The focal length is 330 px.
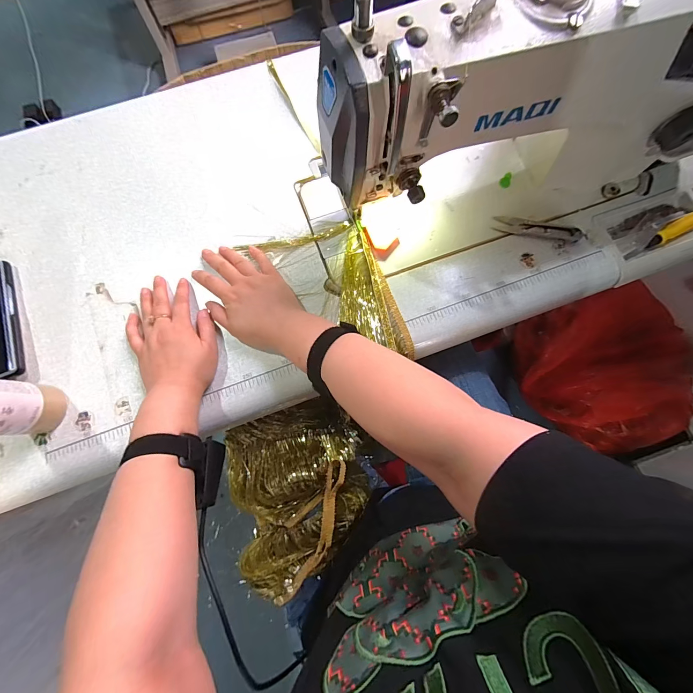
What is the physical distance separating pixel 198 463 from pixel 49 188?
1.544 ft

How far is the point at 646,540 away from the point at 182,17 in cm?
224.6

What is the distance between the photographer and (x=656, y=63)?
303mm

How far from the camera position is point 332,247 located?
0.454m

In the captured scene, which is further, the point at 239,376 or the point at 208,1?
the point at 208,1

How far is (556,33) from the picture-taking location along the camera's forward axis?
9.78 inches

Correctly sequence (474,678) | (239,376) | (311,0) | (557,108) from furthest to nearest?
(311,0) → (239,376) → (557,108) → (474,678)

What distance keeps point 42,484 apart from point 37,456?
0.114 ft

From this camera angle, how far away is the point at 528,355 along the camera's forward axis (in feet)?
3.453

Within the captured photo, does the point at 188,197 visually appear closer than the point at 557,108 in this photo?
No

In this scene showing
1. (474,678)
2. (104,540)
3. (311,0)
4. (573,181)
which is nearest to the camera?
(474,678)

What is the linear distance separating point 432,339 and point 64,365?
47.5 cm

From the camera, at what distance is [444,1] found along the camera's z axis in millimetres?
254

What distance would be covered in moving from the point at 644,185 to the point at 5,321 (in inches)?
34.75

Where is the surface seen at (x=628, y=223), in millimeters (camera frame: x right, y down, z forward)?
(408, -177, 471)

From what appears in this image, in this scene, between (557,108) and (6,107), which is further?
(6,107)

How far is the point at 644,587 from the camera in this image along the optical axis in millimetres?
150

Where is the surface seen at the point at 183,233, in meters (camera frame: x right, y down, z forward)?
(-0.227, -0.158, 0.454)

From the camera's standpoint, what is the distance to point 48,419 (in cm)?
39.6

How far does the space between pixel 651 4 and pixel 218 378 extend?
527 millimetres

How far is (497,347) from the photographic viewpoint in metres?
1.126

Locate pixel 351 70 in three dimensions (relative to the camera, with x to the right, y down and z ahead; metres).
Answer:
(0.004, -0.202, 0.238)

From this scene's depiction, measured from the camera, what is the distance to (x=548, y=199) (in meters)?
0.477
